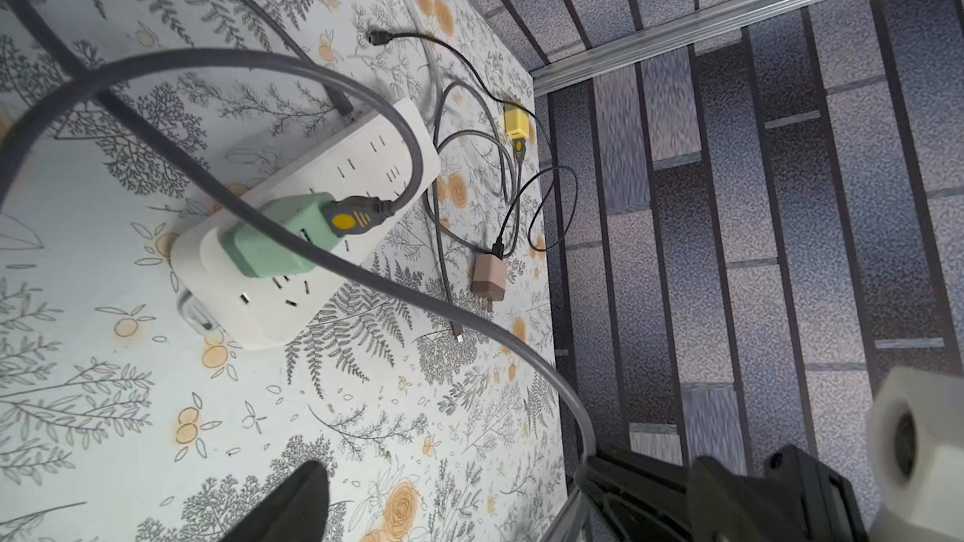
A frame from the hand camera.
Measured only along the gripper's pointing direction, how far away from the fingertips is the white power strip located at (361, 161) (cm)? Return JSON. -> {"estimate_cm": 23.0}
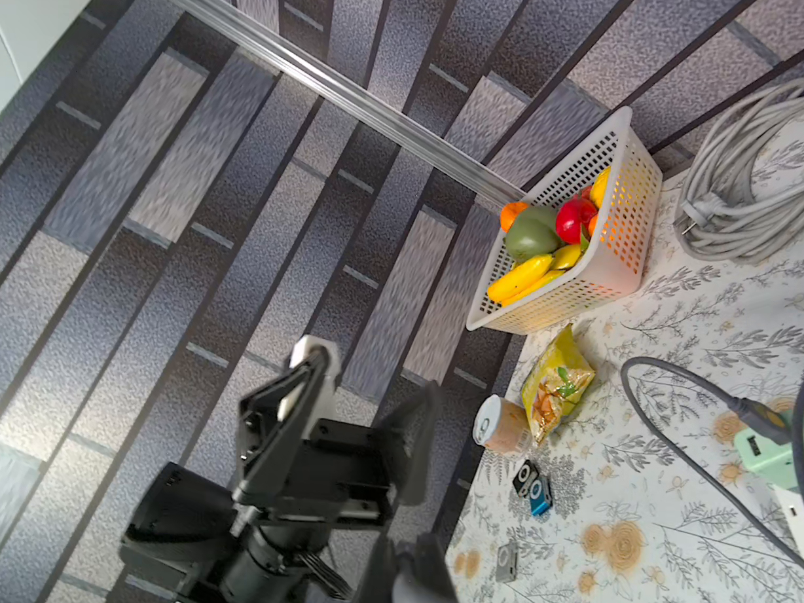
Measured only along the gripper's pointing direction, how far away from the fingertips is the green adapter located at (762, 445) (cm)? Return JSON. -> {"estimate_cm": 15.3}
